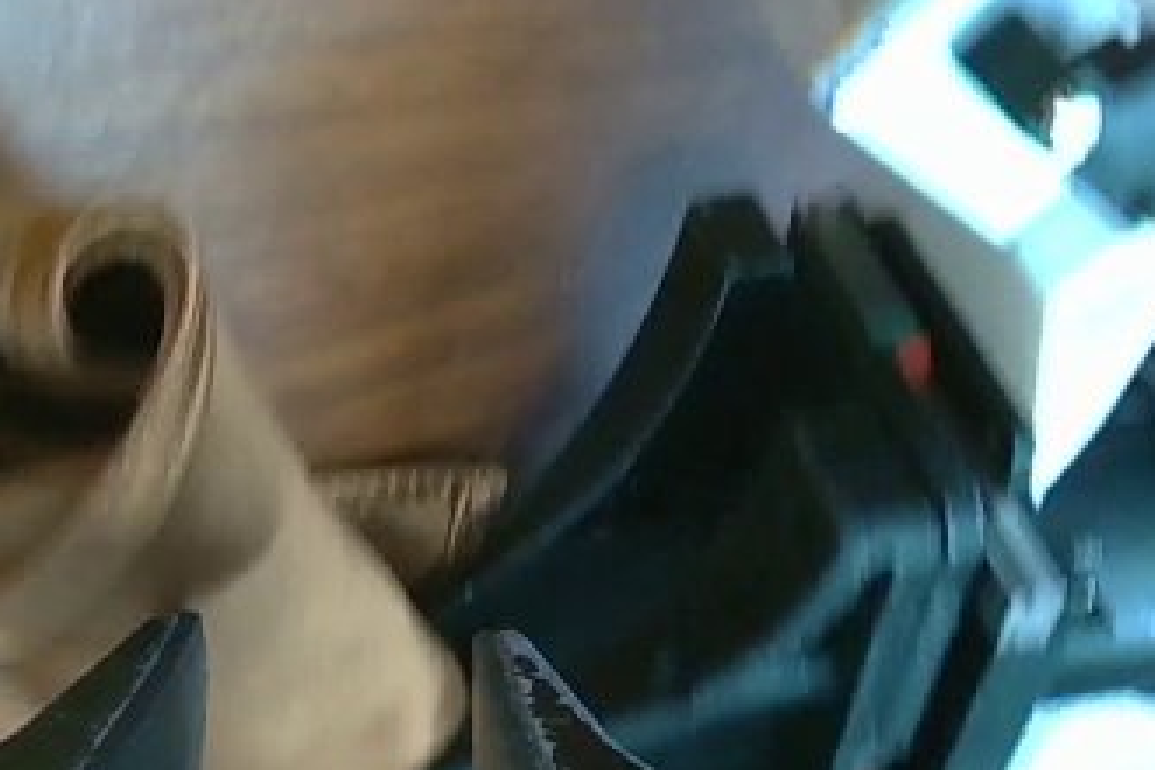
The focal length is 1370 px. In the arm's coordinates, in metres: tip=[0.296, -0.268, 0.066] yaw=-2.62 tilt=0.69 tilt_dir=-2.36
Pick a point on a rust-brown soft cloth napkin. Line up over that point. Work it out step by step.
Rust-brown soft cloth napkin: at (33, 411)
Spot straight below the gripper: (237, 553)
Offset right in the picture ≈ -0.015 m
Offset up in the picture ≈ 0.019 m
Picture right, in the arm's axes = (cos(yaw), sin(yaw)) = (cos(-2.62), sin(-2.62)) = (-0.867, -0.498)
Picture up, in the arm's axes = (-sin(yaw), cos(yaw)) = (0.498, -0.867)
Move = offset right * picture right + offset up * picture up = -0.015 * (-0.867, -0.498) + 0.019 * (0.498, -0.867) = (0.022, -0.009) m
Goal = tip + move = (0.296, -0.268) + (0.022, -0.009) = (0.318, -0.277) m
Distance to move = sqrt(0.022^2 + (-0.009)^2) = 0.024 m
Lined up already (within 0.02 m)? 0.024 >= 0.02, so no
